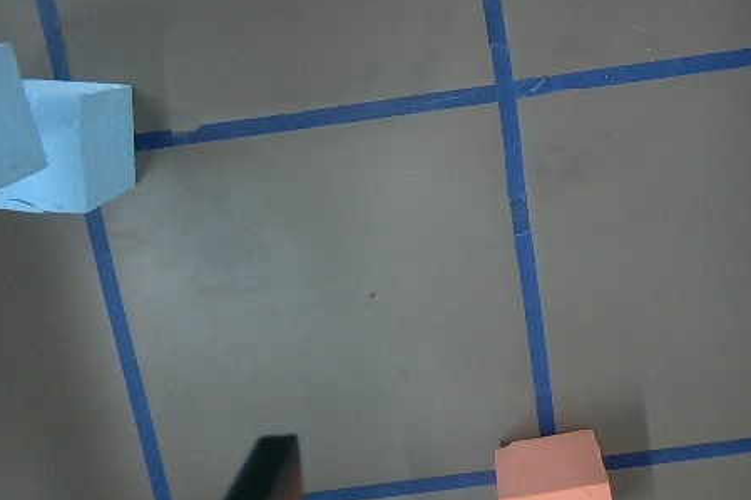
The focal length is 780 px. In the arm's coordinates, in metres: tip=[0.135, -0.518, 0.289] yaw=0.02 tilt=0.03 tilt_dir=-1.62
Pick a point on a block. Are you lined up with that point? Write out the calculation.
Block: pixel (556, 499)
Spot straight below the gripper: (498, 199)
Error right in the picture ≈ 0.027 m
Error up in the picture ≈ -0.157 m
Picture right, in the arm's axes = (cos(yaw), sin(yaw)) = (cos(0.02), sin(0.02)) = (1.000, 0.020)
Picture up, in the arm's axes = (-sin(yaw), cos(yaw)) = (-0.020, 1.000)
Move = error right × picture right + error up × picture up = 0.027 × (1.000, 0.020) + (-0.157) × (-0.020, 1.000) = (0.030, -0.156) m
Target = tip + move = (0.135, -0.518) + (0.030, -0.156) = (0.165, -0.674) m
Length of the move = √(0.030² + (-0.156)²) = 0.159 m
Lined up (within 0.02 m)? 0.159 ≥ 0.02, so no
